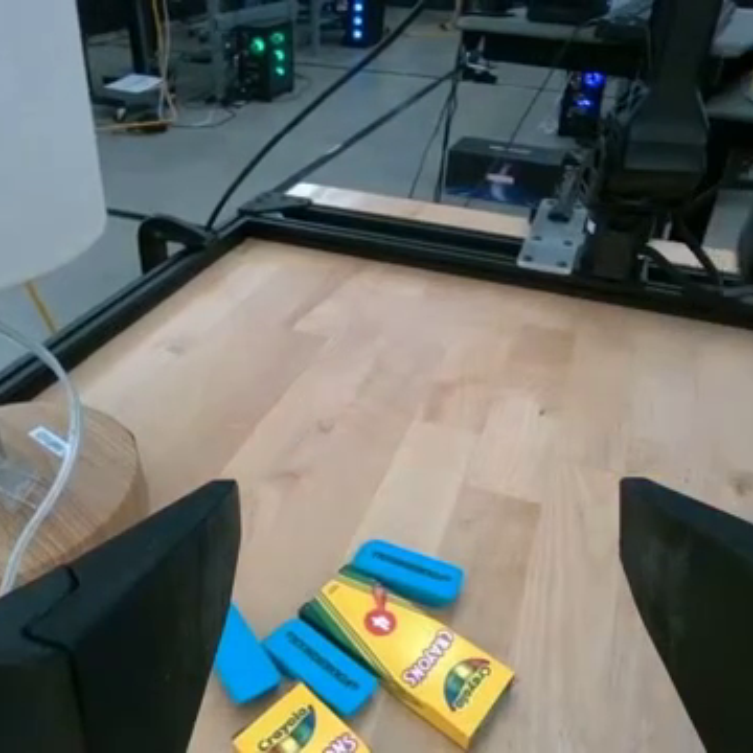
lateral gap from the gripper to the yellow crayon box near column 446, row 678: 3 centimetres right.
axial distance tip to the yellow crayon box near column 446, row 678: 14 centimetres.
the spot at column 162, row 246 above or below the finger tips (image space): Above.
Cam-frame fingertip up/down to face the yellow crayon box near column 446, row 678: Down.
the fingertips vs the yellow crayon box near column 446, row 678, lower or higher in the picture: Higher.
